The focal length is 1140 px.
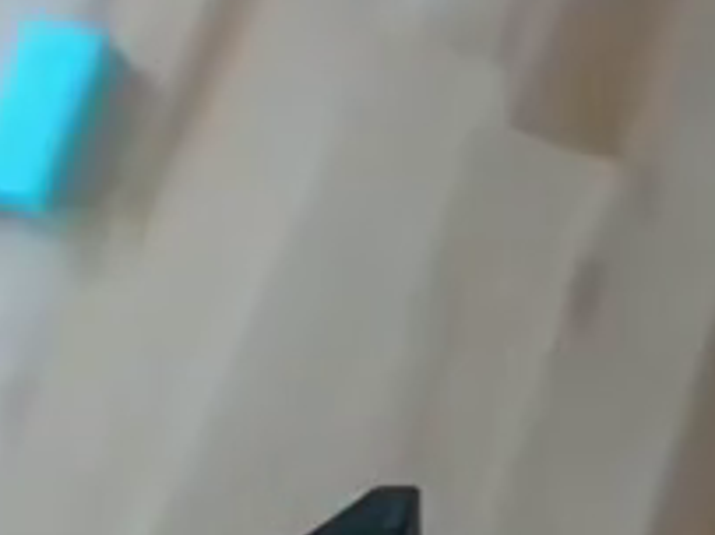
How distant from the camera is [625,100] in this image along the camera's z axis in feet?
1.192

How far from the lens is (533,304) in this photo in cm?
34.4

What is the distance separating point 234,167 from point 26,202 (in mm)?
64

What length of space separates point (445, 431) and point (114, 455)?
9.9 centimetres

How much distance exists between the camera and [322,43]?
0.391m

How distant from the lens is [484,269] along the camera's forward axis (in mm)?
351

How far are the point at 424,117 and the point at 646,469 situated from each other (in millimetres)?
134

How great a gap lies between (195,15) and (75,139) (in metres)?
0.059

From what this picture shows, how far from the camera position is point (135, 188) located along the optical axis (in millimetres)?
383

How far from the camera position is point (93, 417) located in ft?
1.171

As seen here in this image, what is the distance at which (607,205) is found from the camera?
35.1 centimetres

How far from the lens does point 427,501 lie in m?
0.328

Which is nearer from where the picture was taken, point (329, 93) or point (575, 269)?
point (575, 269)

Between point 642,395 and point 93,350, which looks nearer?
point 642,395

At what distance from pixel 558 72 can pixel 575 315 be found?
0.275 feet

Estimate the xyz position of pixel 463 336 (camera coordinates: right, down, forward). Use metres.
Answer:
(0.033, 0.021, 0.345)

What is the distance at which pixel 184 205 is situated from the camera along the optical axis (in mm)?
377

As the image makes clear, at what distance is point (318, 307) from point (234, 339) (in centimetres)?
2.7

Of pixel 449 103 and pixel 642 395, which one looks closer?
pixel 642 395

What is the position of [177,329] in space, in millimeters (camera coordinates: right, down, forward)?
(-54, 19, 362)

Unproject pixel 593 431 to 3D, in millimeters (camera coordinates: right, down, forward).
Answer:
(69, 48, 326)
